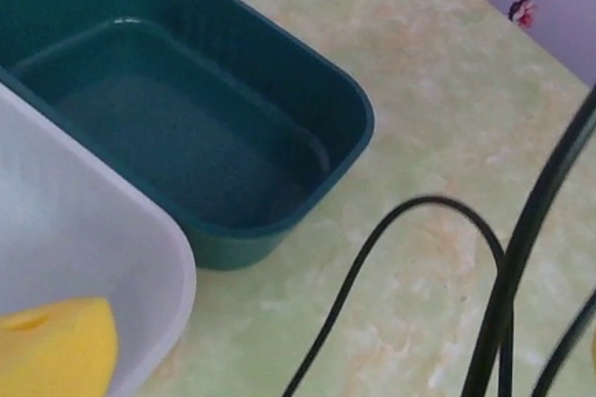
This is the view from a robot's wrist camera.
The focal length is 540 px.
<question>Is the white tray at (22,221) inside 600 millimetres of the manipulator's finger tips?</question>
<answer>yep</answer>
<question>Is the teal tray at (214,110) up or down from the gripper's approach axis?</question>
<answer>To aim directly at the teal tray at (214,110), the end effector must shift, in its own frame, down.</answer>
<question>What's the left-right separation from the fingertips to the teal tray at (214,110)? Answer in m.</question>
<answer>Just about 0.106 metres left.</answer>
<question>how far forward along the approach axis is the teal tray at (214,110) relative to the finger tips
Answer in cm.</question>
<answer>Approx. 28.6 centimetres.</answer>
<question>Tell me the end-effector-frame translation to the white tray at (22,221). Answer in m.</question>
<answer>Go 0.189 metres left, 0.124 metres down and 0.166 metres forward.</answer>
